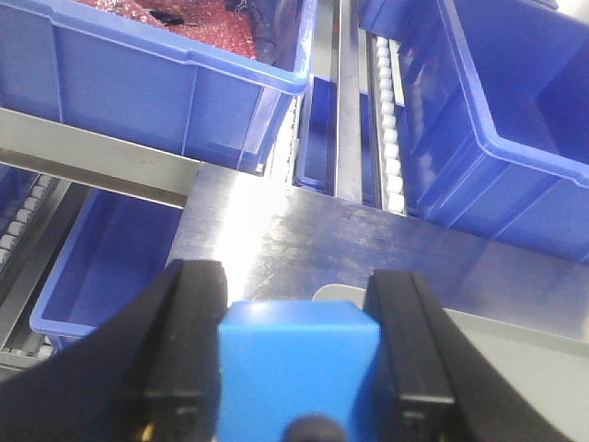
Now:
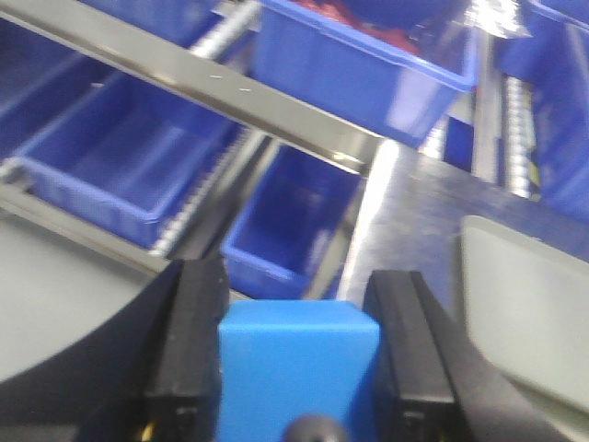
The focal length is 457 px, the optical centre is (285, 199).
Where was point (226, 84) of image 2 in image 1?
out of view
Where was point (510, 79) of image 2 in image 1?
[374, 39]
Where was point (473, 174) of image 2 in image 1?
[333, 195]
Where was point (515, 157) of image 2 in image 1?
[386, 148]
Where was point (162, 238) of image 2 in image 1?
out of view
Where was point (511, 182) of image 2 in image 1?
[382, 185]
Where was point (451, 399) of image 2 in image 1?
on the gripper
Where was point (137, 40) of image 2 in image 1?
out of view
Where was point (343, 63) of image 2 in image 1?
[110, 67]
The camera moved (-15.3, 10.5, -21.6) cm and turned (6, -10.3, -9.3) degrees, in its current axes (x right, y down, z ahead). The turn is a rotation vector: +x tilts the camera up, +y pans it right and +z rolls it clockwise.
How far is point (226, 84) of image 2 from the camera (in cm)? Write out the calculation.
Match in image 1: out of view, so can't triangulate
Depth by eye ~ 77.4 cm
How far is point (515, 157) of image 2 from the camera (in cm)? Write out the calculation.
Match in image 1: (386, 148)
Lens distortion: small
Corrected for the turn = (386, 148) rotated by (-6, 10.3, 9.3) degrees = (479, 219)
Parallax in y = 219 - 157 = 62 px
Pixels from centre = 219 - 199 = 20 px
Depth = (focal length * move down - pixels from centre * move ahead) / parallax = (457 * 10.5 - 20 * (-21.6)) / 62 = (4798.5 - (-432)) / 62 = 5230.5 / 62 = 84.4 cm
